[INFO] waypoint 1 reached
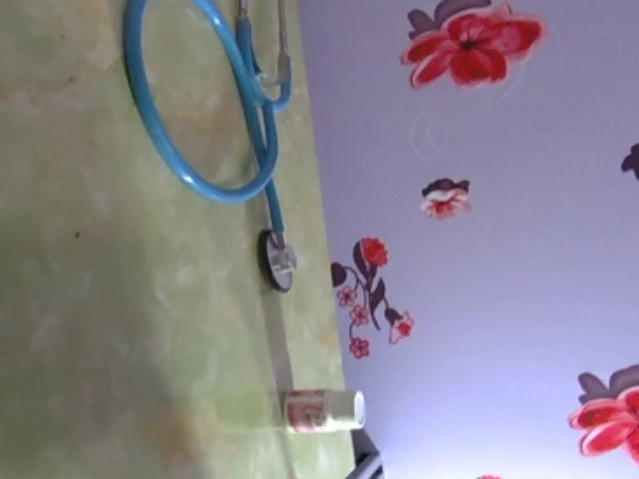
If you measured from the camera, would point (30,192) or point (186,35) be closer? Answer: point (30,192)
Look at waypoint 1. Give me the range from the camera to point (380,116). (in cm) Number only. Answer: 68.2
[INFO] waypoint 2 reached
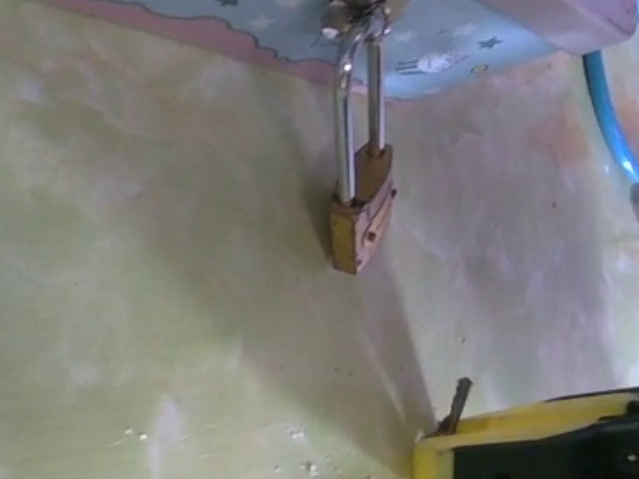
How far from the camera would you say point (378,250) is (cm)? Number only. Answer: 22.9
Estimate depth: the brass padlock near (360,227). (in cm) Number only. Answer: 19.2
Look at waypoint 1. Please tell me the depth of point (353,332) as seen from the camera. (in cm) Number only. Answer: 69.2
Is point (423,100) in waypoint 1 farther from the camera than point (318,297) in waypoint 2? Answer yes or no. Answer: yes
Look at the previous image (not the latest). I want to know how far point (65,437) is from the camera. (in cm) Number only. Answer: 26.5
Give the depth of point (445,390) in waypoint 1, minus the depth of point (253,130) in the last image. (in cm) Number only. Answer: 47.6
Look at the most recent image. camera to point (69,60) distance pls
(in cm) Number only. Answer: 14.8
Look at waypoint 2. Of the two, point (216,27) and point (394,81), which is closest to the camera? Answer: point (216,27)
